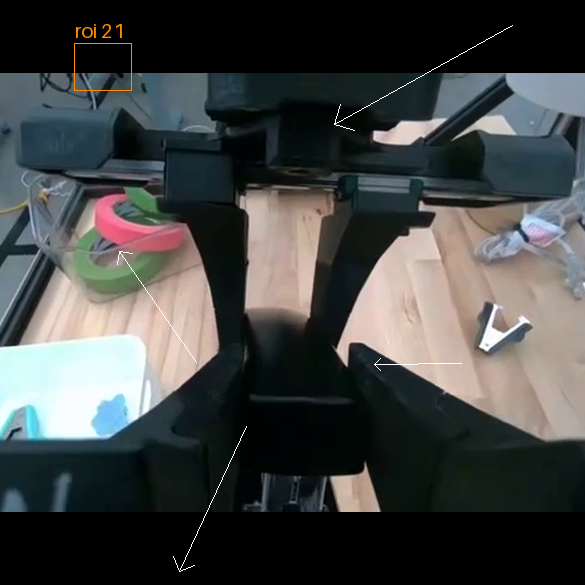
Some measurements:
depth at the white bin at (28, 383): 15.3 inches.
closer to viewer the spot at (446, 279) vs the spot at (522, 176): The spot at (522, 176).
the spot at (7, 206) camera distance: 78.3 inches.
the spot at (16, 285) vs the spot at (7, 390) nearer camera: The spot at (7, 390).
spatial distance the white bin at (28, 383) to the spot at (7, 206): 82.8 inches.
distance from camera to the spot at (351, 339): 17.7 inches.
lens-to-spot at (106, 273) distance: 19.0 inches.
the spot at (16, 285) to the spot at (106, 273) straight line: 59.3 inches.
